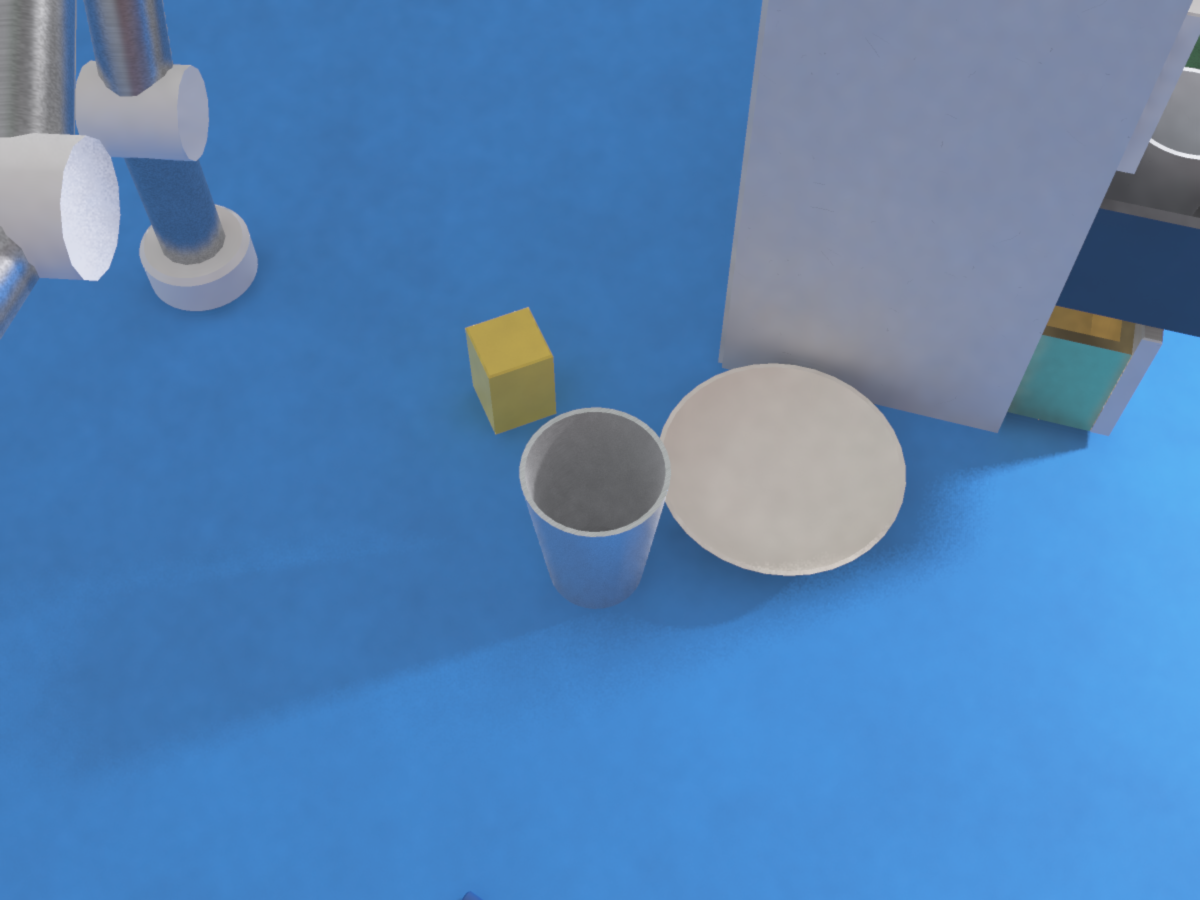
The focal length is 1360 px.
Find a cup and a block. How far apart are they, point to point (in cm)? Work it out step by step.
Cup: at (595, 494), depth ≈ 83.1 cm
Block: at (512, 370), depth ≈ 84.6 cm
Offset in the image plane ≈ 9.3 cm
Depth offset = 84.6 − 83.1 = 1.5 cm
Straight-line distance = √(offset in the image plane² + depth offset²) = √(9.3² + 1.5²) = 9.4 cm
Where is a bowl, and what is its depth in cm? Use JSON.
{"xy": [782, 469], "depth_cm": 87.9}
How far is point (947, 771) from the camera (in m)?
0.776
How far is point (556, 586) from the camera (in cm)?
83.0
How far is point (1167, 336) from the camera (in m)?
0.941
